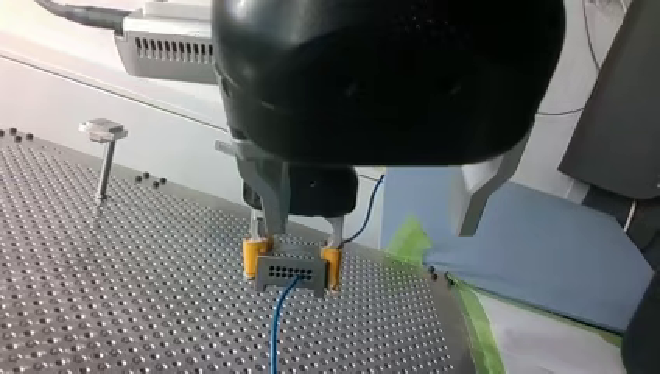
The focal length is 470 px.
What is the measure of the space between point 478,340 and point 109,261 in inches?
18.85

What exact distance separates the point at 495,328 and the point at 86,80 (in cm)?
111.3

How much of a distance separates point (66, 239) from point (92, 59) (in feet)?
2.657

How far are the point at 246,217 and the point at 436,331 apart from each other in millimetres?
358

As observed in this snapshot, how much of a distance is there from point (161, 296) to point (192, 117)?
33.07 inches

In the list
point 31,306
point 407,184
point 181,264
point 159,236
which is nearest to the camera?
point 31,306

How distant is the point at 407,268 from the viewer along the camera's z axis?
81.2 cm

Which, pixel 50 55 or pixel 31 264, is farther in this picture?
pixel 50 55

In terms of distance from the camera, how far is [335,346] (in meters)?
0.520

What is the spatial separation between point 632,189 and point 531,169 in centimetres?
29.2

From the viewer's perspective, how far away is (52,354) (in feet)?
1.251

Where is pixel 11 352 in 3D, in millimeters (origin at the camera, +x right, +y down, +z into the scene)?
(-252, 117, 367)

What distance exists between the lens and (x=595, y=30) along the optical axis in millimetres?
1308

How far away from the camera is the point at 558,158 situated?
1.425 metres

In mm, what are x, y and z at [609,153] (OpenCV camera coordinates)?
(727, -128, 1260)

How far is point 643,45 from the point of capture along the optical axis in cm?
119.7

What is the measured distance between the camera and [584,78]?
53.18 inches

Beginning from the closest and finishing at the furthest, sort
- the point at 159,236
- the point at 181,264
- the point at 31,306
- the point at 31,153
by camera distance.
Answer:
the point at 31,306, the point at 181,264, the point at 159,236, the point at 31,153

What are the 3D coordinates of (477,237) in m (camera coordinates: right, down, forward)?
(0.301, 0.076, 1.004)

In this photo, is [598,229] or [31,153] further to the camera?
[598,229]

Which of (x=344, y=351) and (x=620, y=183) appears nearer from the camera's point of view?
(x=344, y=351)

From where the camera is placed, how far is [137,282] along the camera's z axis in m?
0.513

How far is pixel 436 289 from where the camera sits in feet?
2.522
